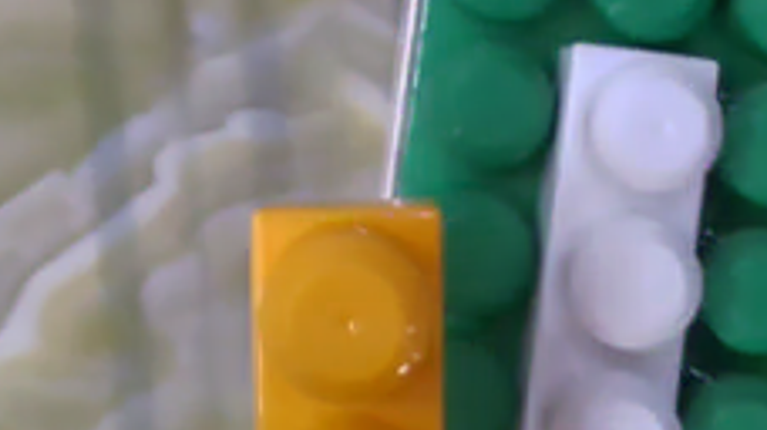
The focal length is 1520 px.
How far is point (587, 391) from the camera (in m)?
0.31
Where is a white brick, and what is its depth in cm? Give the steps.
Location: (617, 297)
Edge pixels: (540, 284), (697, 305)
Apparent size = sqrt((697 - 540)^2 + (305 - 284)^2) = 158 px
Physical size ≈ 3.2 cm
Distance = focal length * physical size / apparent size = 1520 * 3.2 / 158 = 30.8 cm
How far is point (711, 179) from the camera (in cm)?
32.5
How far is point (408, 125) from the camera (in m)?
0.33
